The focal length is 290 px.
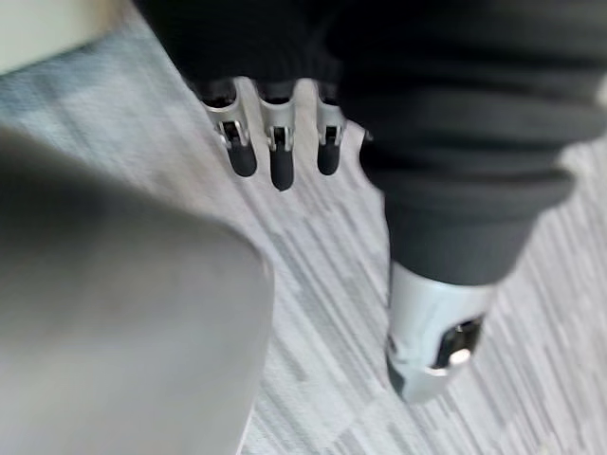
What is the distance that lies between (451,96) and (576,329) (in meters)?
1.626

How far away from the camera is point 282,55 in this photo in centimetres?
6.9

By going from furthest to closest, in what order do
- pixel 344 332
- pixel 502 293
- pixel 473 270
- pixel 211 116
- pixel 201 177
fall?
pixel 502 293
pixel 344 332
pixel 201 177
pixel 211 116
pixel 473 270

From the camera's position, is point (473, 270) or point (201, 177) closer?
point (473, 270)

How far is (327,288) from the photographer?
2.212 ft

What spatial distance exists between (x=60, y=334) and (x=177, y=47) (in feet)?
0.471

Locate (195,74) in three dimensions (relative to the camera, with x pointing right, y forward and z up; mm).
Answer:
(-33, 81, 46)

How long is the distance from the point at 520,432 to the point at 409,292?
136.0cm

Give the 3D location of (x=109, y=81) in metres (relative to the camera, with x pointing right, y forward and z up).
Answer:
(-0.348, 0.491, 0.265)

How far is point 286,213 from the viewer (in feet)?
2.069

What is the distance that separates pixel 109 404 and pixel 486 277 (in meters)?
0.184

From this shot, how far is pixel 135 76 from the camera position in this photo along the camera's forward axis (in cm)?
50.9

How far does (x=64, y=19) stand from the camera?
428mm

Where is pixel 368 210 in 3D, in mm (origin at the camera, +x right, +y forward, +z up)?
(144, 731, 64)

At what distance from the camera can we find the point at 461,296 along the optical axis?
0.213 ft

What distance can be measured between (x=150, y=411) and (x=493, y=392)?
1.118 m

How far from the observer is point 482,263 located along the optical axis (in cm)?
6.1

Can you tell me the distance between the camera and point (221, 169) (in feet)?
1.871

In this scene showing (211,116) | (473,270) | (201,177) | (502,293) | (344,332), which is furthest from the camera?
(502,293)

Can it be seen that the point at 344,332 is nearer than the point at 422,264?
No

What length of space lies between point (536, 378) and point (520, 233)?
1.369 metres

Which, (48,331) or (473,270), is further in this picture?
(48,331)

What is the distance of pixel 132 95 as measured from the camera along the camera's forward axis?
506mm
